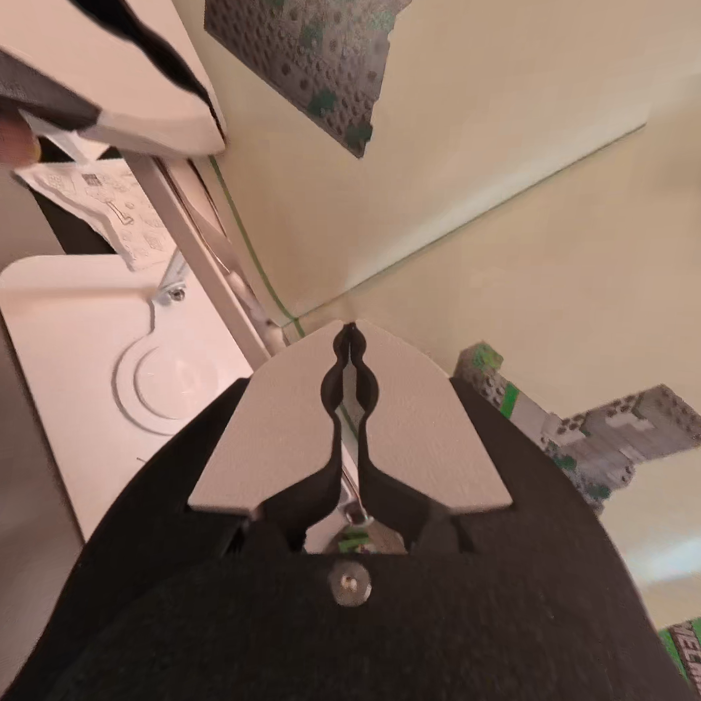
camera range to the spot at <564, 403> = 131 millimeters
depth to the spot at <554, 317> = 123 millimeters
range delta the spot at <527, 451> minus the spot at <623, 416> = -54 millimeters
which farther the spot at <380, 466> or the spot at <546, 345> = the spot at <546, 345>
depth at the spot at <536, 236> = 114 millimeters
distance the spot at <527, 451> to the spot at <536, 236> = 76 millimeters
